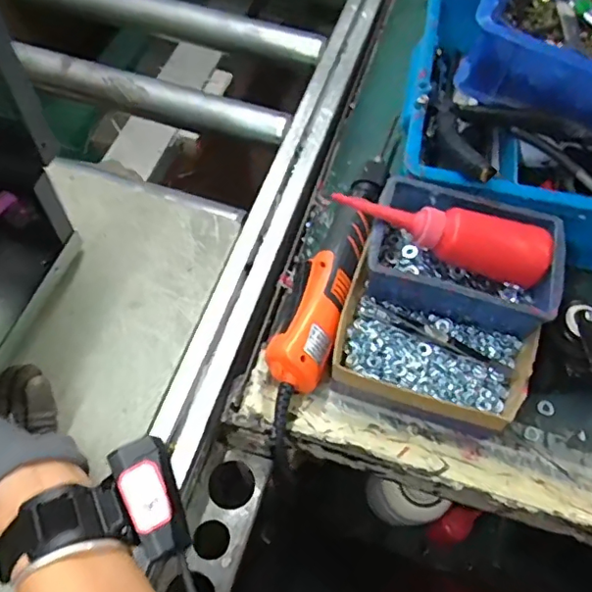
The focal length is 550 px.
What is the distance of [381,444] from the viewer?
1.366ft

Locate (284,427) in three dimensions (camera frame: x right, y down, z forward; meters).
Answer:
(-0.008, 0.099, 0.411)

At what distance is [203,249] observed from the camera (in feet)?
1.709

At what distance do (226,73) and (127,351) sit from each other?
693 millimetres

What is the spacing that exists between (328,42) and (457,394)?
50.2 centimetres

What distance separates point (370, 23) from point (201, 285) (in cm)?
42.8

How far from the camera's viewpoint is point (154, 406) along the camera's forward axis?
0.442 metres

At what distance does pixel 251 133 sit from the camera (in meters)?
0.641

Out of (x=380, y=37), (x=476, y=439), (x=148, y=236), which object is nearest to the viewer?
(x=476, y=439)

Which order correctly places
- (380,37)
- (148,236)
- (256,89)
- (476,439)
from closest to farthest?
(476,439)
(148,236)
(380,37)
(256,89)

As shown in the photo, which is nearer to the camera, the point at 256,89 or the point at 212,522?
the point at 212,522

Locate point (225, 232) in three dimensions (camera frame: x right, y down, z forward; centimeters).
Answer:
(-6.8, -6.1, 53.1)

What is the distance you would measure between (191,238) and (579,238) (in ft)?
1.148

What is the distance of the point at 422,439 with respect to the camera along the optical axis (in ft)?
1.381

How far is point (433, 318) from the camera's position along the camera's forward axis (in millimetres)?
442

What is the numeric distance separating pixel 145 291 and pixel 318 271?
0.527 ft

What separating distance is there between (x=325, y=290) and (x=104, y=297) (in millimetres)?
199

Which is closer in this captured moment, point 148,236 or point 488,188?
point 488,188

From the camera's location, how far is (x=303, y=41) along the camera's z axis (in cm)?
71.8

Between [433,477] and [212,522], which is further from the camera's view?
[212,522]

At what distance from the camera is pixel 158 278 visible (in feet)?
1.644

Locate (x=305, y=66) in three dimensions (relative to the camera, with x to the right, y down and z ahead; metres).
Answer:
(0.012, -0.308, 0.736)

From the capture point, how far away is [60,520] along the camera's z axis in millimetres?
302
